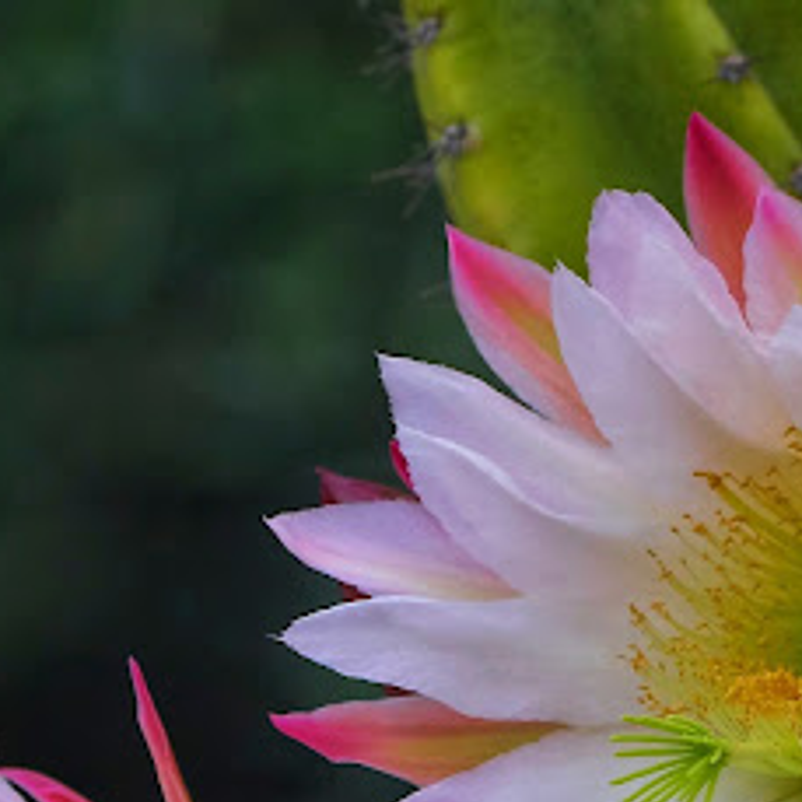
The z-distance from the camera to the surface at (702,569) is 53.0 cm.
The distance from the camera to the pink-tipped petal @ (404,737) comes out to 52.9 cm.
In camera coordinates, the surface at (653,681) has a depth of 52.5 cm.
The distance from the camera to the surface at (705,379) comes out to 50.7 cm.
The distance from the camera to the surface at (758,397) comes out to 50.7 cm.
